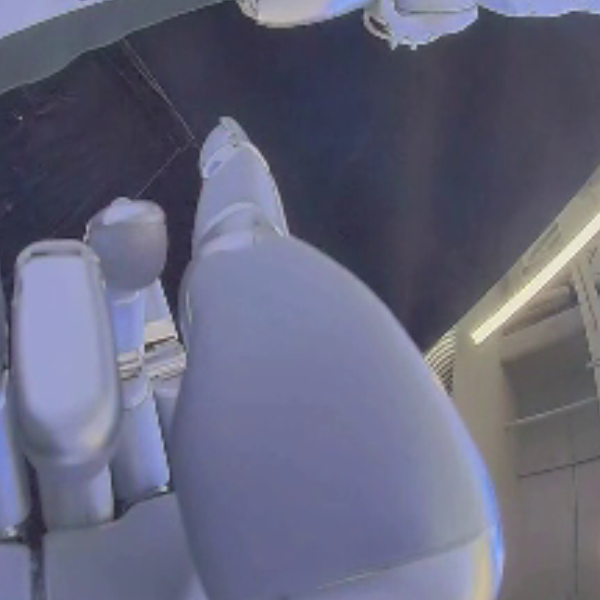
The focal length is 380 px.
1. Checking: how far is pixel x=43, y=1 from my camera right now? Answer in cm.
20.2 centimeters
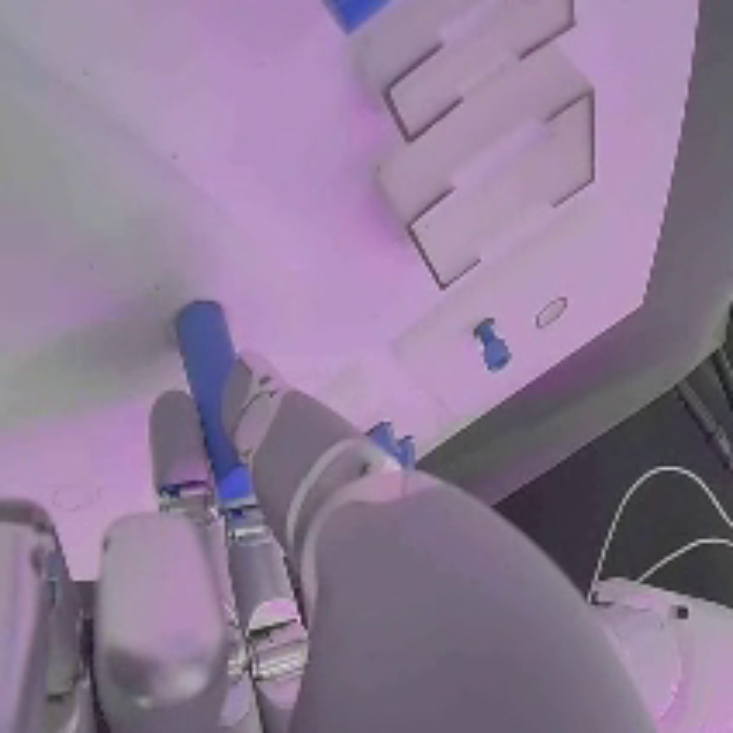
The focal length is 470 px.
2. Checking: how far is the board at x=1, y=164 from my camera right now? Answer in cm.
8.8 centimeters
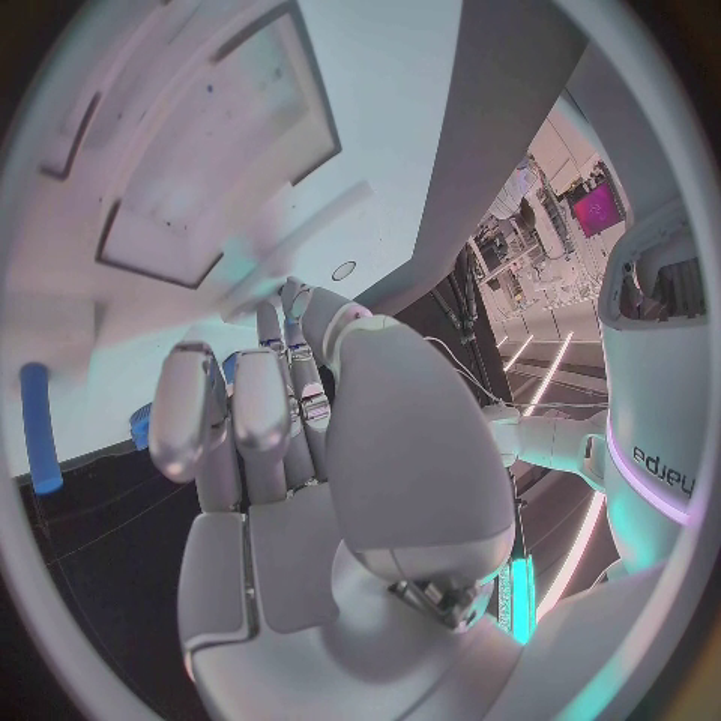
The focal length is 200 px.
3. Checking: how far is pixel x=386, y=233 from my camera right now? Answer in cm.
15.4 centimeters
